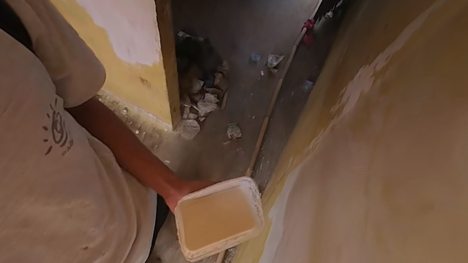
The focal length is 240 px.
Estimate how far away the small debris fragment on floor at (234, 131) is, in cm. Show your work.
Edges: (234, 122), (234, 139)
Actual span ≈ 12.0 cm
Span in pixels = 139 - 122 = 17 px
Depth = focal length × actual span / span in pixels = 240 × 12.0 / 17 = 169.4 cm
